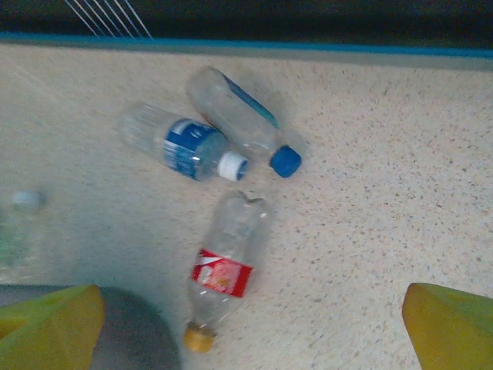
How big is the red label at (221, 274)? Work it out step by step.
Real span: about 5.4 cm
Edges: (195, 264), (247, 284)
Span in pixels = sqrt((247 - 195)^2 + (284 - 264)^2) = 56 px
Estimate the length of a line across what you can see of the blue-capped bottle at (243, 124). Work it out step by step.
Real span: about 5.3 cm
Edges: (229, 140), (261, 105)
Span in pixels = sqrt((261 - 229)^2 + (140 - 105)^2) = 47 px
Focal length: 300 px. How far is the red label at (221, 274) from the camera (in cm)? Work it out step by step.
Distance from the camera = focal length * real span / span in pixels = 300 * 5.4 / 56 = 28.9 cm
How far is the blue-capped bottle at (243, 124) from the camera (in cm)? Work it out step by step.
Distance from the camera = focal length * real span / span in pixels = 300 * 5.3 / 47 = 33.8 cm
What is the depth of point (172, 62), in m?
0.444
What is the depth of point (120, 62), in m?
0.471
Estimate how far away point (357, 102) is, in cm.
35.7
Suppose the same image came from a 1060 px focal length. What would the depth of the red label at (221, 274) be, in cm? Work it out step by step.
Distance from the camera = focal length * real span / span in pixels = 1060 * 5.4 / 56 = 102.2 cm
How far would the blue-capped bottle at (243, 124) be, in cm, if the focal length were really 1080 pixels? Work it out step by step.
Distance from the camera = focal length * real span / span in pixels = 1080 * 5.3 / 47 = 121.8 cm
